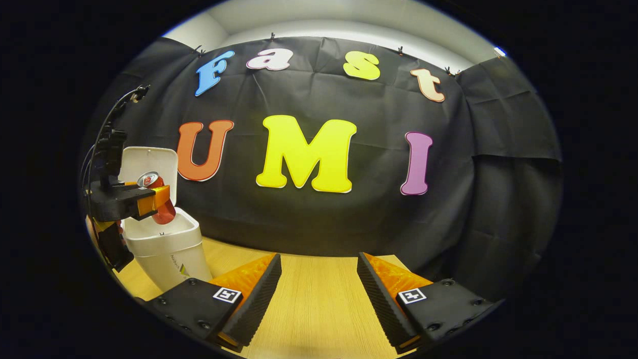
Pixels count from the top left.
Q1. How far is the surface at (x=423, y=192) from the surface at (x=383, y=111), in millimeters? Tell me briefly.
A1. The 3D distance between the surface at (x=423, y=192) and the surface at (x=383, y=111) comes to 436 mm.

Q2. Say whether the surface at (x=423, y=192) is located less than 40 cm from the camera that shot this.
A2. no

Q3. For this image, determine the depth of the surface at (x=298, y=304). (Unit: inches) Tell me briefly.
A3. The distance between the lens and the surface at (x=298, y=304) is 12.5 in.

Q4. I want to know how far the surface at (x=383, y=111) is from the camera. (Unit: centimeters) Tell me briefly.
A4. The camera sees the surface at (x=383, y=111) at a depth of 60.8 cm.

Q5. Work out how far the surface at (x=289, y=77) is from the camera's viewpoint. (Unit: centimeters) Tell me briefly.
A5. The surface at (x=289, y=77) appears at a camera distance of 60.4 cm.

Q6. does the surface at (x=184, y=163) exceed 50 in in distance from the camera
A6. no

